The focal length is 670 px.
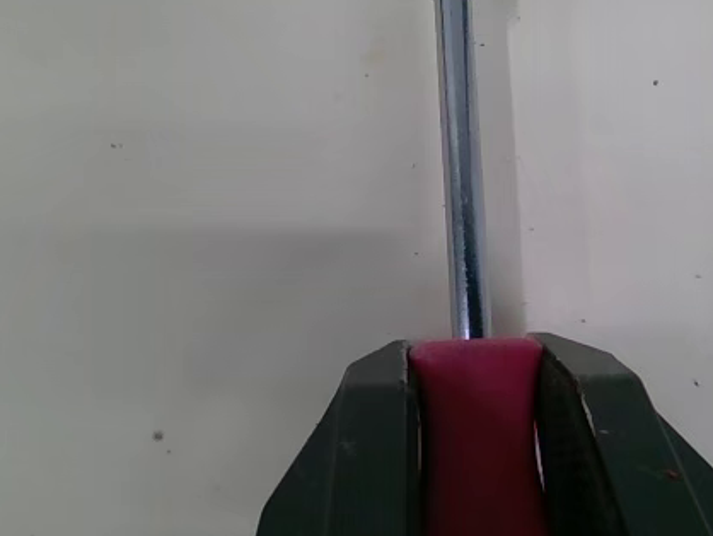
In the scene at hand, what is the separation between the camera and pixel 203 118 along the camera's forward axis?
0.110 metres

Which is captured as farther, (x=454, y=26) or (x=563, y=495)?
(x=454, y=26)

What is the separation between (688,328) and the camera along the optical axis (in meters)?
0.101

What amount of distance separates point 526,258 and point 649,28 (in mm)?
46

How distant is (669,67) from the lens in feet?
0.361

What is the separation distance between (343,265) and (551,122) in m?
0.041

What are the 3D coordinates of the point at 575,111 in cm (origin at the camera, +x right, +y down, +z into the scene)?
(3.6, -2.5, 10.8)

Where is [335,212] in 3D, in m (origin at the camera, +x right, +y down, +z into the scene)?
(-0.003, -0.009, 0.106)

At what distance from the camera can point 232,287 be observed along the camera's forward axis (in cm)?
10.4

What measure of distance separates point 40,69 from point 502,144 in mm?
74

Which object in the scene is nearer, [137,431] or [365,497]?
[365,497]

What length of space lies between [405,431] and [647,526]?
2.5 centimetres

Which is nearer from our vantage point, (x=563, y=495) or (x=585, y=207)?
(x=563, y=495)

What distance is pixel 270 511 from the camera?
0.209 feet

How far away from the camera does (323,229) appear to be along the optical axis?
10.5 cm

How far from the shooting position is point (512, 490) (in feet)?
0.271

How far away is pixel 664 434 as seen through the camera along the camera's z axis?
0.066 m

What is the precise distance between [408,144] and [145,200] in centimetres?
4.2

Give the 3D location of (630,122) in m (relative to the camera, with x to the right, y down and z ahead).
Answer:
(0.045, -0.024, 0.108)

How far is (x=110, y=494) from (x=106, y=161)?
5.1 cm

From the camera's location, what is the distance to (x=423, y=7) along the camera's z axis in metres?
0.111
